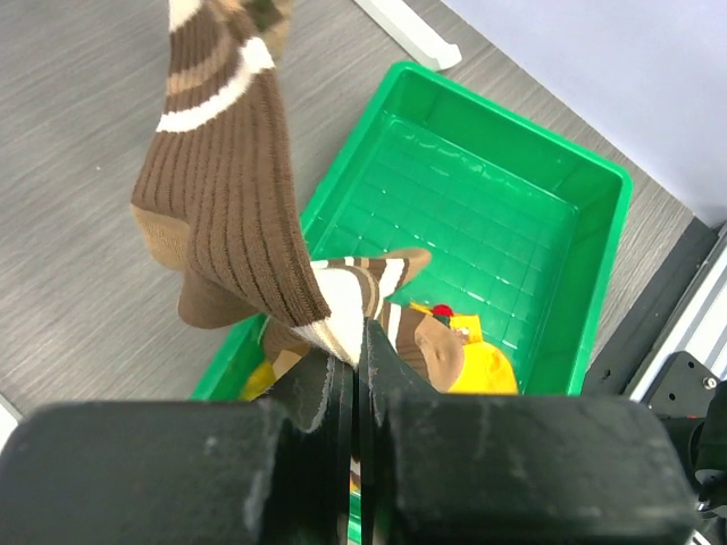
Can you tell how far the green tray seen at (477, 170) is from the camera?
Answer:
17.8 in.
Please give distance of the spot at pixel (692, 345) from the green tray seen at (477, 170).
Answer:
10.6 in.
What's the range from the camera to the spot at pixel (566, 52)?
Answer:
19.2 in.
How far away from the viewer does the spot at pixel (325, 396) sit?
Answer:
3.2 in.
